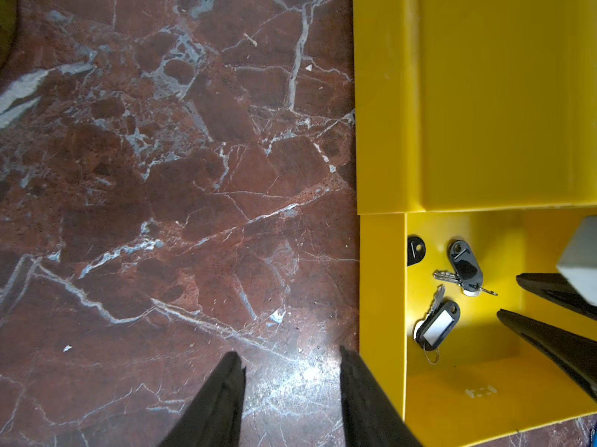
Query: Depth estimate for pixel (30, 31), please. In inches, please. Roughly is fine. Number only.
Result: 6
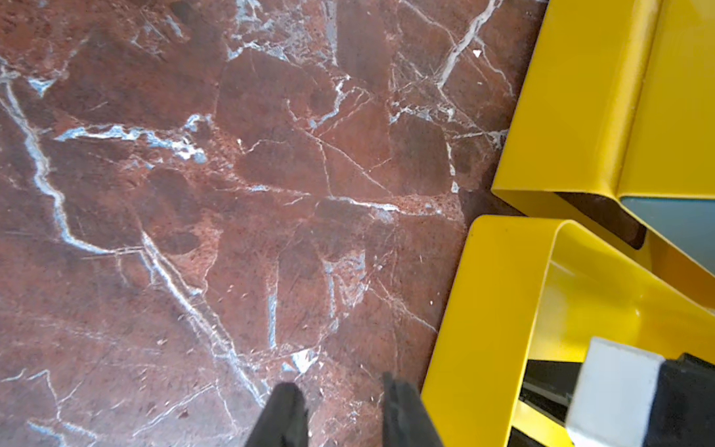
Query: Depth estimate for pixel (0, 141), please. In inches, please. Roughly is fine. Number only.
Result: 6
